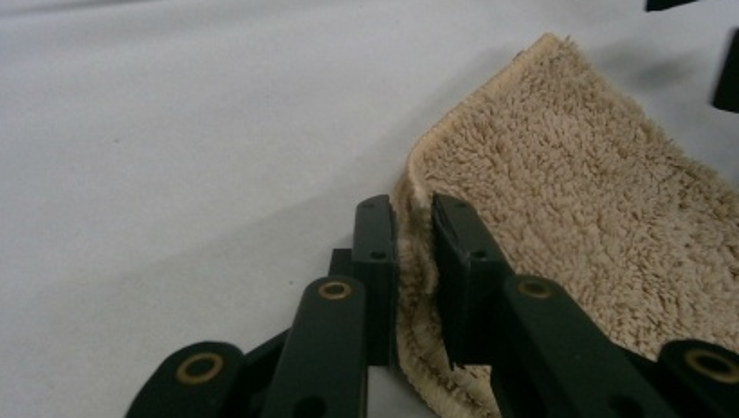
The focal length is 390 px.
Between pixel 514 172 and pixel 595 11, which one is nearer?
pixel 514 172

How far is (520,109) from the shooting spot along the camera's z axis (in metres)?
0.126

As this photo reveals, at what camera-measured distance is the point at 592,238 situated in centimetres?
11.0

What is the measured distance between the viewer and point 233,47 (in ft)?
0.424

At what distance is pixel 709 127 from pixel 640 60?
4.7cm

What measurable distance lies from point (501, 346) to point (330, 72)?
0.106 m

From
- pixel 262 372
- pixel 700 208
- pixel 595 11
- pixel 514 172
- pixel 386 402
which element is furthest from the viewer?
pixel 595 11

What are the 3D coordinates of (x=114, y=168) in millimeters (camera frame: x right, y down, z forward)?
(-67, -11, 103)

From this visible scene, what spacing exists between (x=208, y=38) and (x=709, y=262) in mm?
176

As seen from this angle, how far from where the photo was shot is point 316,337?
2.26 inches

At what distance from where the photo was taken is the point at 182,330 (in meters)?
0.092

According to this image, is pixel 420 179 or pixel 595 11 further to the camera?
pixel 595 11

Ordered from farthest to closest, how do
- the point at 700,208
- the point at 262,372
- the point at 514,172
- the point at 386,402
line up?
the point at 700,208 > the point at 514,172 > the point at 386,402 > the point at 262,372

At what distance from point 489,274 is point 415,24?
0.408 ft

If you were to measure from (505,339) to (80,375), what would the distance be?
0.088 metres

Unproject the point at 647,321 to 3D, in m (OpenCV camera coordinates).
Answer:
(0.075, 0.030, 0.104)

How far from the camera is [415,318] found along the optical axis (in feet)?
0.285

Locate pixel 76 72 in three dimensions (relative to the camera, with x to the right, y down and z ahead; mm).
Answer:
(-83, -39, 110)

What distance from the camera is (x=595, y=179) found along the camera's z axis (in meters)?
0.125

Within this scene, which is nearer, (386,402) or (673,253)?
(386,402)

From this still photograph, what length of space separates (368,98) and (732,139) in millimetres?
190

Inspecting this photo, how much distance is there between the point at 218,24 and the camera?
13.1 centimetres

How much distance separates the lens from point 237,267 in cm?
10.1
